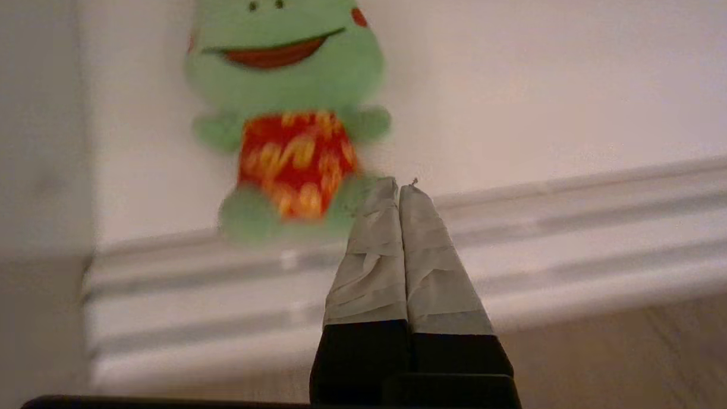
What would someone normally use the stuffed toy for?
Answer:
Playing or cuddling
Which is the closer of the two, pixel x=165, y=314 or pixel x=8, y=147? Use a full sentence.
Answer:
Pixel x=165, y=314 and pixel x=8, y=147 differ in depth, and the closer of them is pixel x=8, y=147.
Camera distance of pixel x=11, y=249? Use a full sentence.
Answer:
The estimated depth of pixel x=11, y=249 from the camera is 202 mm.
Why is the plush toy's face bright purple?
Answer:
The plush toy's face is actually green, not purple.
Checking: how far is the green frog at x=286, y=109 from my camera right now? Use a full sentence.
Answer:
Looking through the camera, the green frog at x=286, y=109 is about 216 mm away.
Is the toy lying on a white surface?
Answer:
Yes, it is.
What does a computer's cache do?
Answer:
It keeps frequently used data close at hand so it can be accessed faster.
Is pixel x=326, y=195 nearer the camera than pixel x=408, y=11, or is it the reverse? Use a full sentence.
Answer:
From the camera's viewpoint, the closer of pixel x=326, y=195 and pixel x=408, y=11 is pixel x=326, y=195.
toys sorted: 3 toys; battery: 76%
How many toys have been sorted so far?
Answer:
3 toys
